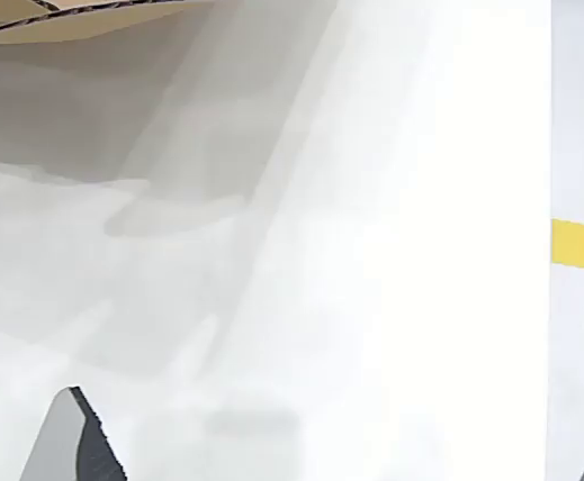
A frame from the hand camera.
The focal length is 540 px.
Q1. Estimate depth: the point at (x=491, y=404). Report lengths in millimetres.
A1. 232 mm

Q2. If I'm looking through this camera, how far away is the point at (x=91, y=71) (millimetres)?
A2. 321 mm

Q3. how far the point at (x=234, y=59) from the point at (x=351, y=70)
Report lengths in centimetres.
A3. 6.5 cm

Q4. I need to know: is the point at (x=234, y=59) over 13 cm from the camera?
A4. yes

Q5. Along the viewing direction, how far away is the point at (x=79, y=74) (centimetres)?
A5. 32.0 cm

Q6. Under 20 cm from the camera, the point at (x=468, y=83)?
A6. no

